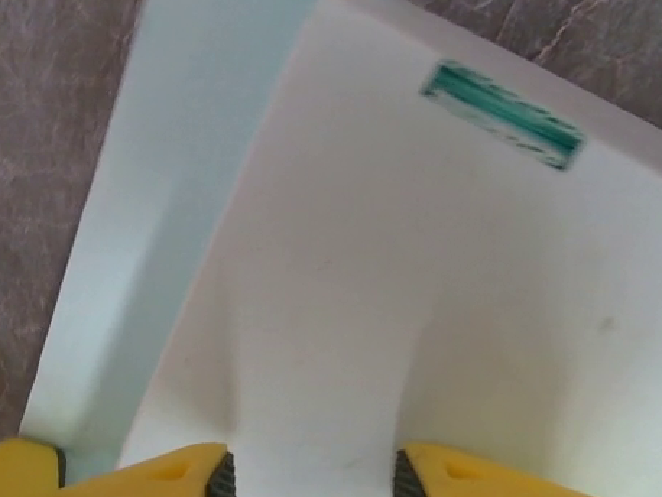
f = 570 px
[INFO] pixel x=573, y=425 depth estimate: 8.9 centimeters.
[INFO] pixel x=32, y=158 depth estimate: 14.1 centimeters.
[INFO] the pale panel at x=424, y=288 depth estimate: 8.8 centimeters.
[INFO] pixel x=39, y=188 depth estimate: 14.4 centimeters.
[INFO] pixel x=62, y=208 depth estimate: 14.4 centimeters.
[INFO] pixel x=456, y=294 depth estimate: 8.7 centimeters.
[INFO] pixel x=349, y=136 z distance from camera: 8.5 centimeters.
